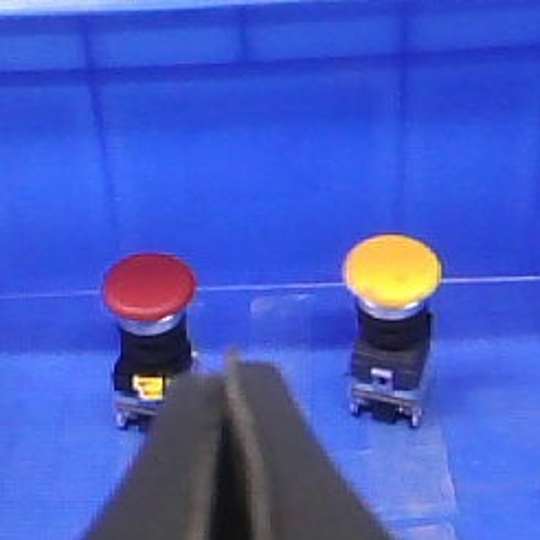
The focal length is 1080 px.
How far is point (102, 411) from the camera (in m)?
0.491
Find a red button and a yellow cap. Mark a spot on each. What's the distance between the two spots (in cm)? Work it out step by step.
Red button: at (150, 288), depth ~ 44.2 cm
Yellow cap: at (389, 268), depth ~ 43.7 cm
Offset across the image ~ 9.7 cm
Depth offset = 44.2 - 43.7 = 0.5 cm
Total distance = sqrt(offset across the image**2 + depth offset**2) = sqrt(9.7**2 + 0.5**2) = 9.7 cm
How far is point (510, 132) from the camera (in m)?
0.496
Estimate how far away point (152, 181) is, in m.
0.517
